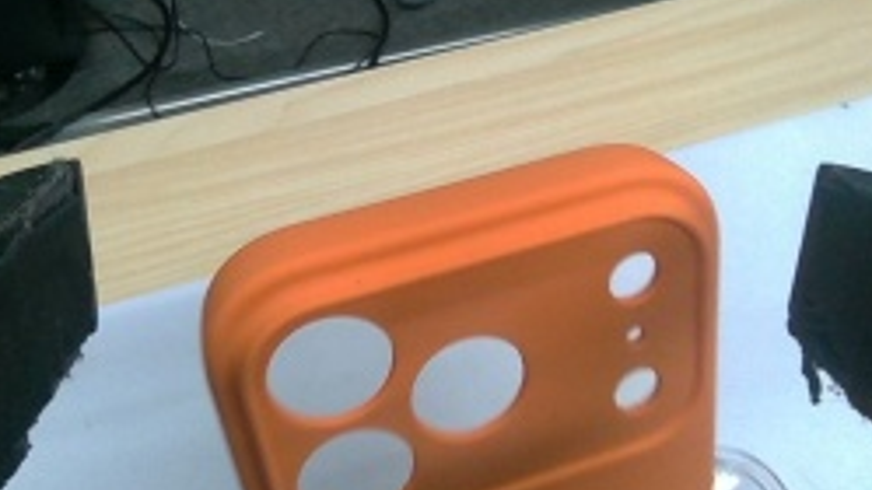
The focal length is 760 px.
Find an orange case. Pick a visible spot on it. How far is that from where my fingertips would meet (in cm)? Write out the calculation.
Where the fingertips would meet: at (439, 194), depth ≈ 11.4 cm
Orange case: at (471, 267), depth ≈ 9.8 cm
Ahead = object depth - fingertip depth = 9.8 - 11.4 = -1.6 cm
Right of the fingertips ≈ 0.3 cm
Down from the fingertips ≈ 0.8 cm
Total distance = √(ahead² + right² + down²) = √((-1.6)² + 0.3² + 0.8²) = 1.8 cm
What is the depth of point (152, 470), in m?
0.224
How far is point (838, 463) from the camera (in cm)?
21.2
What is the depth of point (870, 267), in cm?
8.0
